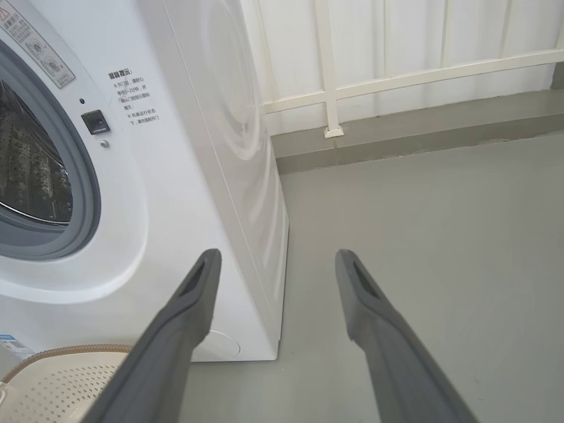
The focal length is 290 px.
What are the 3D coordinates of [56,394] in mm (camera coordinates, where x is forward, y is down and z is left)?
(469, 321, 393)

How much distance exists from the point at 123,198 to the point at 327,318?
40.8cm

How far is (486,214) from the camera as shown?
0.671 metres

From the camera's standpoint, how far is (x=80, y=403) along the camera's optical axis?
489 millimetres

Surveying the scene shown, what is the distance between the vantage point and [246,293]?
371 millimetres

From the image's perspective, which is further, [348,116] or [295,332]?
[348,116]

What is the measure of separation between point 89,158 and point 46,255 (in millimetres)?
186

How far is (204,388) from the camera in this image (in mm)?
484

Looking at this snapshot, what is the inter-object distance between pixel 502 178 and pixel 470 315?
1.493ft

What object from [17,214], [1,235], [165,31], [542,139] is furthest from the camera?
[542,139]

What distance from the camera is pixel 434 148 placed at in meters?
0.932

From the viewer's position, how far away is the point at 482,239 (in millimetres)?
616

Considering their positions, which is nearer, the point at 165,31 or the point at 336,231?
the point at 165,31

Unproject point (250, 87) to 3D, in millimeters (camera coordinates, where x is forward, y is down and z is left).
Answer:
(482, -210, 53)

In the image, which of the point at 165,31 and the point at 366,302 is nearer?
the point at 366,302

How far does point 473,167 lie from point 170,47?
2.833 feet

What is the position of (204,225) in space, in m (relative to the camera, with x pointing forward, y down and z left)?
(0.309, 0.015, 0.084)

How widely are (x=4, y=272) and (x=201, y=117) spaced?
1.414 feet

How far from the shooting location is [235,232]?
0.345m

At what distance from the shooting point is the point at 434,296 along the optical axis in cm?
53.4

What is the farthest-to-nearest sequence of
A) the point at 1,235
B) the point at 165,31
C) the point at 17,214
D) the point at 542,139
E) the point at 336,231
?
the point at 542,139, the point at 336,231, the point at 17,214, the point at 1,235, the point at 165,31

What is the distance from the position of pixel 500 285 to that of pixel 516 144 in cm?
57.2

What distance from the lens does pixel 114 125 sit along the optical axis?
270mm
